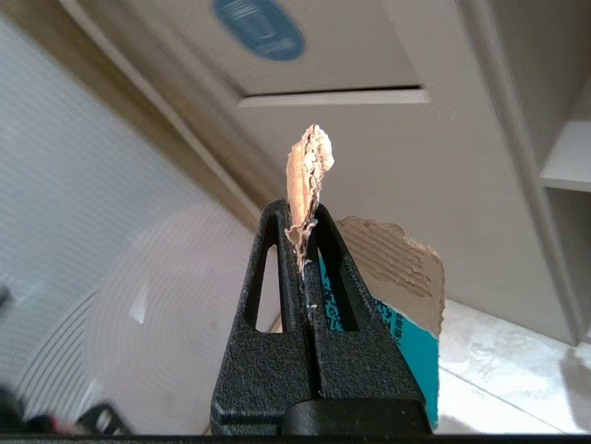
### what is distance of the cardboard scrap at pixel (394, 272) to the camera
About 15.8 cm

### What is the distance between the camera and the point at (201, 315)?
About 75.7 cm

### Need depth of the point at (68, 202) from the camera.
About 55.2 cm

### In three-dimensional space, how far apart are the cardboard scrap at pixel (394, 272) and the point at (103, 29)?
About 49.5 cm

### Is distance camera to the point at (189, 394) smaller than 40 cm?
No

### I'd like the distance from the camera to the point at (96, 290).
About 61.0 cm

